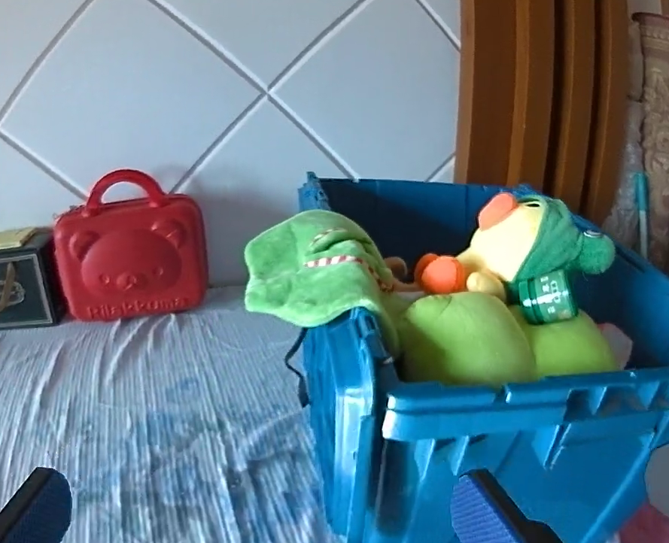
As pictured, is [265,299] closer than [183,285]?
Yes

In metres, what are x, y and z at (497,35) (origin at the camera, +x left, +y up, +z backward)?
(-0.381, 0.538, -0.912)

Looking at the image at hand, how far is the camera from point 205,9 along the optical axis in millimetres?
836

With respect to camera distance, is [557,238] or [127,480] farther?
[127,480]

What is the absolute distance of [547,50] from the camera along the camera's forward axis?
0.91 metres

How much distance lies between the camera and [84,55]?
2.604ft

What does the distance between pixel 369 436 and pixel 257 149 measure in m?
0.83

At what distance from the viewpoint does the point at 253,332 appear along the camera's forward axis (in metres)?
0.88

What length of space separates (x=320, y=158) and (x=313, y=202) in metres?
0.46

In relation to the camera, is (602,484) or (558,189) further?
(558,189)

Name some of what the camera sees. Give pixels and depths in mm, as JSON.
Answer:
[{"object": "blue crate", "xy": [536, 425], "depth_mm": 271}, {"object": "red bear case", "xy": [129, 259], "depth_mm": 815}, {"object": "striped sheet", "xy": [122, 500], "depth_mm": 482}, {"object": "black gift box", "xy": [1, 289], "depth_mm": 792}]

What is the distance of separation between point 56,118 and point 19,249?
29.3cm

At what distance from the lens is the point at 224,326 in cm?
89.6

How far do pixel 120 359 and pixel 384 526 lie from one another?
0.61 meters

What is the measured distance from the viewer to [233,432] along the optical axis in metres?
0.62

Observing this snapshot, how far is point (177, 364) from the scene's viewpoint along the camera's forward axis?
2.508 ft

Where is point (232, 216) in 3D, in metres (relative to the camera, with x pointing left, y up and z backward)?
(0.228, 0.126, -1.029)

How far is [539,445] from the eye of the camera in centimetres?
29.7
